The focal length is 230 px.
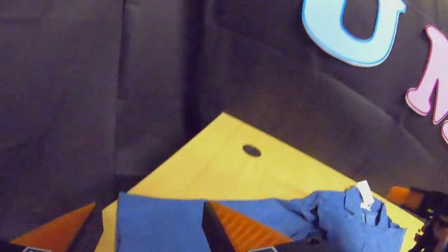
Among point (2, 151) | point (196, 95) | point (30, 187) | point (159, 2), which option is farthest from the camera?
point (196, 95)

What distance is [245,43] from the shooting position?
1.929 ft

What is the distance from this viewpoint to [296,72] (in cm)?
59.4

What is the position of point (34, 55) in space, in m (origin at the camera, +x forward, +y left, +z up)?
(0.328, 0.386, 0.177)

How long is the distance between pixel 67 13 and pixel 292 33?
0.56 meters

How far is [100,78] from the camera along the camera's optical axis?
0.52m

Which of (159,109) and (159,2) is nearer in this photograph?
(159,2)

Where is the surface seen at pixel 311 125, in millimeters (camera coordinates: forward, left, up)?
(657, -272, 1)

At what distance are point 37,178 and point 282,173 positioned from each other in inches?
25.52

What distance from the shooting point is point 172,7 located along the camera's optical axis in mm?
552

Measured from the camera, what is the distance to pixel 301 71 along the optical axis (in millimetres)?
588

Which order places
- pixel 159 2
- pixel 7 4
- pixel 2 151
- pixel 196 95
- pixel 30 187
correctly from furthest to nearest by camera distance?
pixel 196 95 > pixel 159 2 > pixel 30 187 > pixel 2 151 > pixel 7 4

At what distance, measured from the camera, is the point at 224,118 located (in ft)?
2.22

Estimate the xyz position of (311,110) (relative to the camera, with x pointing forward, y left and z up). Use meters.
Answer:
(0.635, -0.264, 0.048)

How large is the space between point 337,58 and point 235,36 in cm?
29.4

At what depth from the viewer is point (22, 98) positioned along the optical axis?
0.34 meters

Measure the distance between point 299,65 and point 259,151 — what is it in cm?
28.4

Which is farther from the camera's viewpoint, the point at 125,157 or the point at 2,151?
the point at 125,157

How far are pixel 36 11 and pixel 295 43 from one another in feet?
2.07

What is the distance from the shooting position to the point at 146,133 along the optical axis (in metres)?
0.73

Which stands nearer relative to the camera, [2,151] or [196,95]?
[2,151]

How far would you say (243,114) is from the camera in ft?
2.29

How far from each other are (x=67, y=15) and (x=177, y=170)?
0.47m
